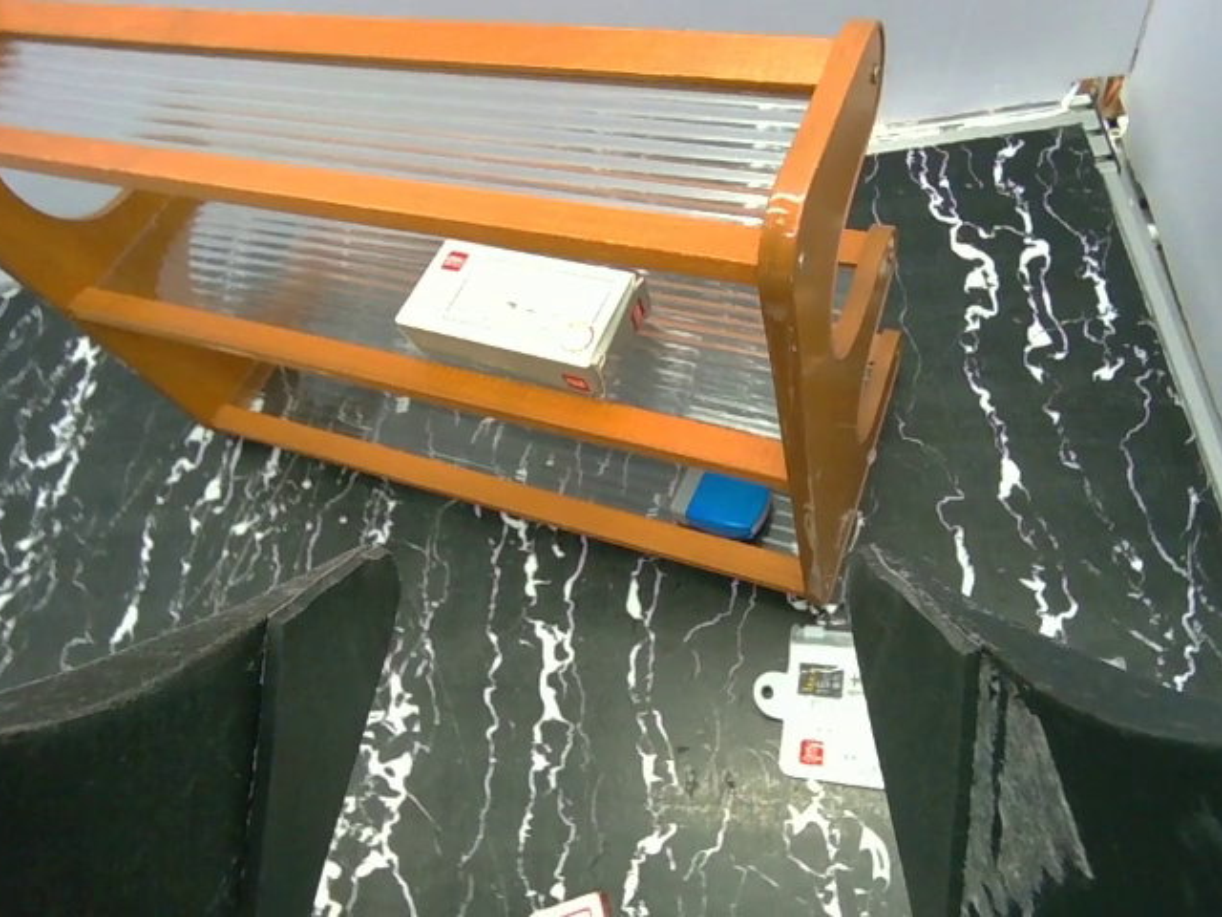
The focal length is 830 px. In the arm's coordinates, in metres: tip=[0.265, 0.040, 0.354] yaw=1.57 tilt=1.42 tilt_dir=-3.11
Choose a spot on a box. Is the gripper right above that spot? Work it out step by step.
Box: at (520, 314)
Where the gripper would land: (786, 825)
Offset right in the picture ~ -0.091 m
Offset up in the picture ~ 0.204 m
Picture right, in the arm's axes = (cos(yaw), sin(yaw)) = (cos(1.57), sin(1.57)) = (0.001, 1.000)
Picture up, in the arm's axes = (-sin(yaw), cos(yaw)) = (-1.000, 0.001)
Move = offset right * picture right + offset up * picture up = -0.091 * (0.001, 1.000) + 0.204 * (-1.000, 0.001) = (-0.204, -0.091) m
Goal = tip + move = (0.265, 0.040) + (-0.204, -0.091) = (0.061, -0.051) m
Distance to move = sqrt((-0.204)**2 + (-0.091)**2) = 0.223 m
Lined up (within 0.02 m)? 0.223 >= 0.02, so no
